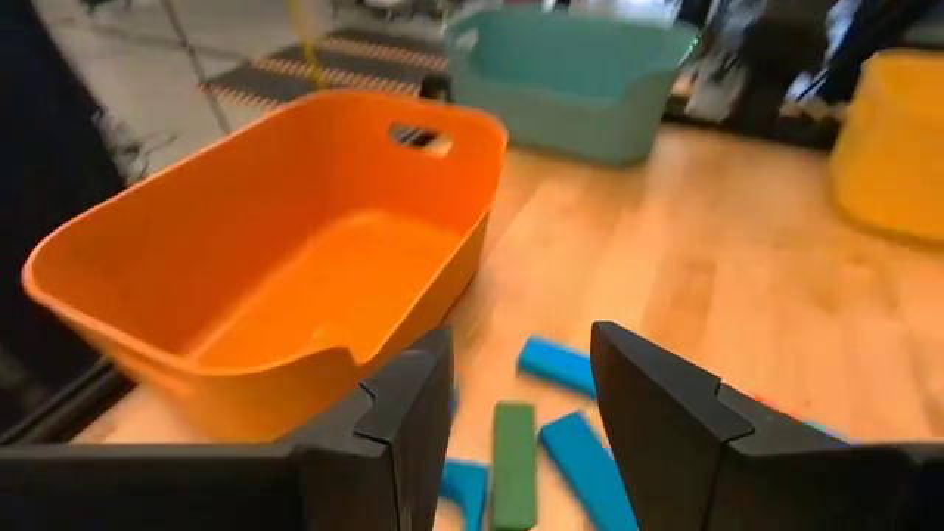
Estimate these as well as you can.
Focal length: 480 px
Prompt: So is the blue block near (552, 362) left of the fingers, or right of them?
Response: right

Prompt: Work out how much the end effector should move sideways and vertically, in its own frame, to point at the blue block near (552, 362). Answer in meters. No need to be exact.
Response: 0.04 m to the right and 0.11 m down

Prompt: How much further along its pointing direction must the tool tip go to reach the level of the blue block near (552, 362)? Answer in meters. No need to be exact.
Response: 0.19 m

